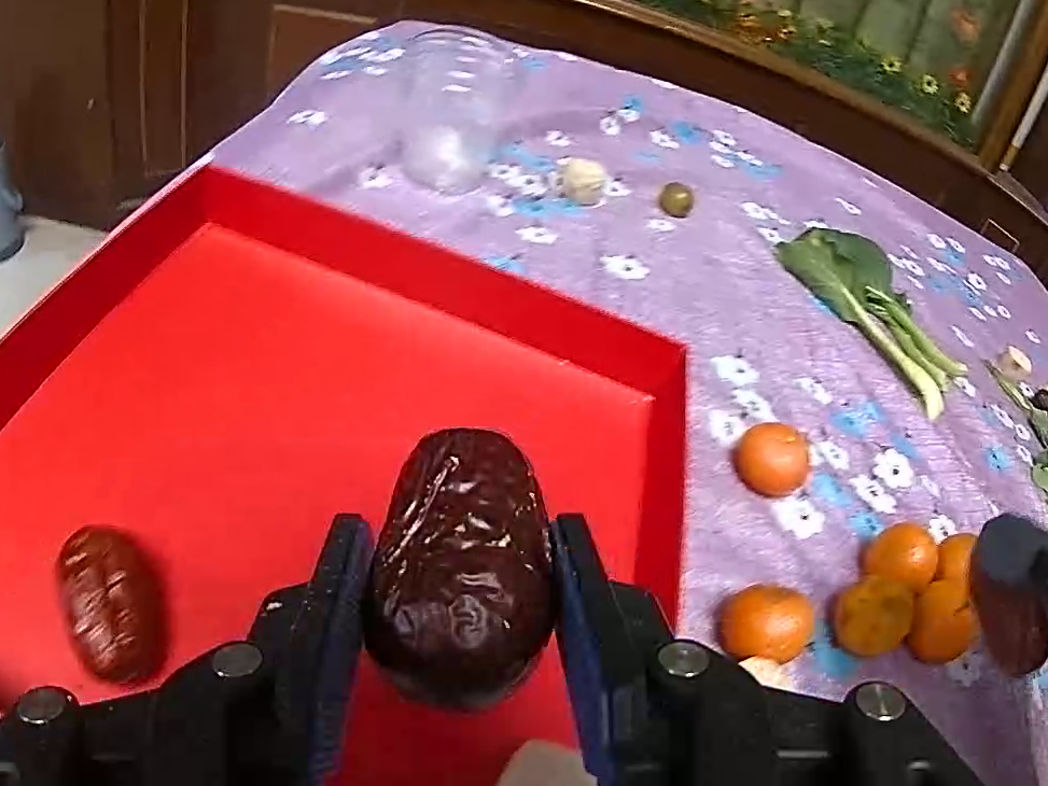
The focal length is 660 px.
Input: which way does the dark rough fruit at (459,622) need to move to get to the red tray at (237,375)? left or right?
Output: left
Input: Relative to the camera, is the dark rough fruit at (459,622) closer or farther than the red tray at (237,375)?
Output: closer
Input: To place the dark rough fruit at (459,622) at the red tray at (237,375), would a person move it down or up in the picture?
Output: up
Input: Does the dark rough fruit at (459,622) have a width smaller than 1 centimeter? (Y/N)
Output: N
